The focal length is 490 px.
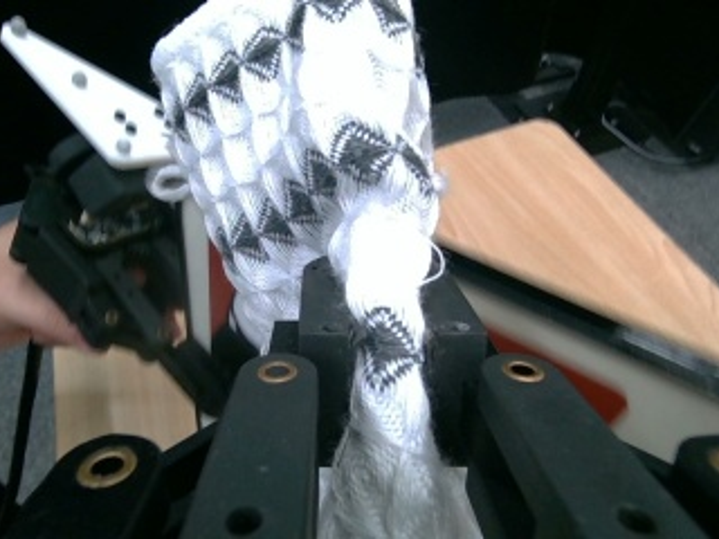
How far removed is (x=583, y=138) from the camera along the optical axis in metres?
1.529

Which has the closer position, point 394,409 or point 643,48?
point 394,409

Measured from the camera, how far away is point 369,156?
0.077m

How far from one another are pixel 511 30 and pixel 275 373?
1.525m

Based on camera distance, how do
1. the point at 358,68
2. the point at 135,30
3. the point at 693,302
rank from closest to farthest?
the point at 358,68
the point at 693,302
the point at 135,30

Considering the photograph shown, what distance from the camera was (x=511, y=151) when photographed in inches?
22.70

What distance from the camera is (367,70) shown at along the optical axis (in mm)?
75

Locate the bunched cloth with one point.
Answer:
[306, 124]

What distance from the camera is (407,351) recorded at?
76mm

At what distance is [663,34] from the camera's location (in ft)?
4.176

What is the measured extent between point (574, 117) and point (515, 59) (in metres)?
0.284

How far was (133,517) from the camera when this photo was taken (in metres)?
0.048

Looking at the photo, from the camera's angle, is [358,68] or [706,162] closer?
[358,68]

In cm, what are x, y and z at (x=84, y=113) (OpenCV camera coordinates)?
(-10.9, -6.2, 18.6)

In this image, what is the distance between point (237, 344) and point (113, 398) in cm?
27.2

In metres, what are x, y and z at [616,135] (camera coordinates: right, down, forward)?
(0.779, -0.407, 1.523)

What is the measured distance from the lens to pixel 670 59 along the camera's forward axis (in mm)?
1297
